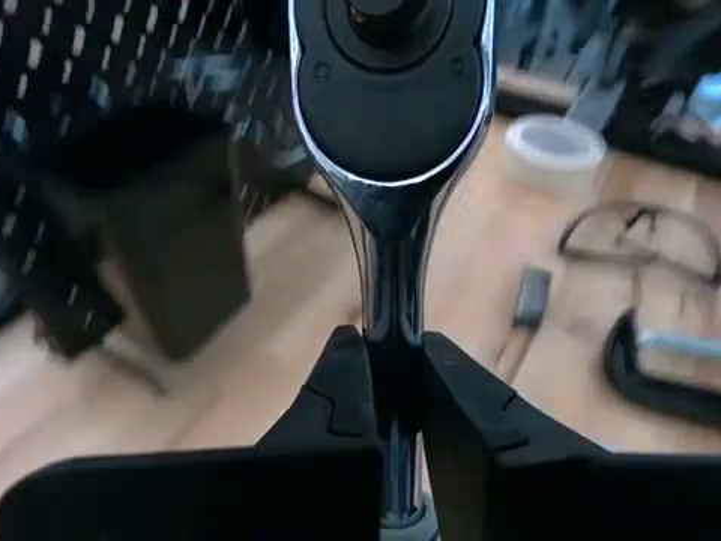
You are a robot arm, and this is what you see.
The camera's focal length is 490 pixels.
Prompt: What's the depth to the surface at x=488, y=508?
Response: 6.0 cm

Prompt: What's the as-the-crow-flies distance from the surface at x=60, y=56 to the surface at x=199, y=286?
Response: 14.3 cm

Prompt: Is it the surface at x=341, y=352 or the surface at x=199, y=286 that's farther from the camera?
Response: The surface at x=199, y=286

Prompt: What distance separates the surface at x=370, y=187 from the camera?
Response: 8.6 cm

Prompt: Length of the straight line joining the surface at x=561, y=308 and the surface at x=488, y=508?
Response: 39.8 cm

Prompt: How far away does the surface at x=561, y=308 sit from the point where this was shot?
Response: 42.4 cm

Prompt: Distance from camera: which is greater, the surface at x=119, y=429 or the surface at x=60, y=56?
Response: The surface at x=119, y=429

